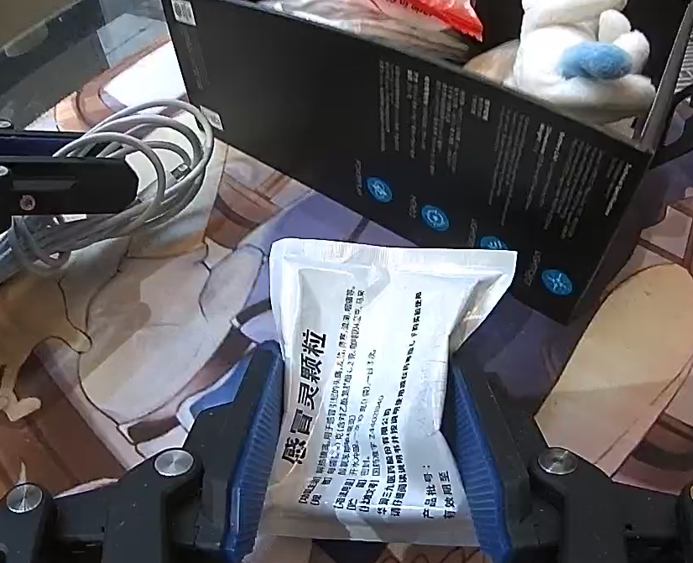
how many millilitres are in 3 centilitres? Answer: 30 millilitres
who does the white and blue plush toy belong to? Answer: can't tell from the photo
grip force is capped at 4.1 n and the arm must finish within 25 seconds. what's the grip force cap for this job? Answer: 4.1 n
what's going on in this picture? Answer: a gripper with blue-lined jaws is holding a white sachet with chinese writing, with a black open box and a coiled grey cable behind it on a patterned surface.
Is it the spot at pixel column 309, row 466 or the spot at pixel column 131, row 88 that's closer to the camera? Answer in JSON. Answer: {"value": "spot at pixel column 309, row 466"}
Please compare the spot at pixel column 288, row 150 and the spot at pixel column 555, row 177 and say which is nearer to the camera. Answer in JSON. Answer: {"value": "spot at pixel column 555, row 177"}
Need depth of the spot at pixel column 336, row 367 from the camera. Give it in metres. Answer in JSON. Answer: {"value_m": 0.126}
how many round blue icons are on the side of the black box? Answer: four
Work out how far the white pouch at column 382, row 372 is from the camera's viewpoint. Give it in metres. Answer in JSON. Answer: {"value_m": 0.120}
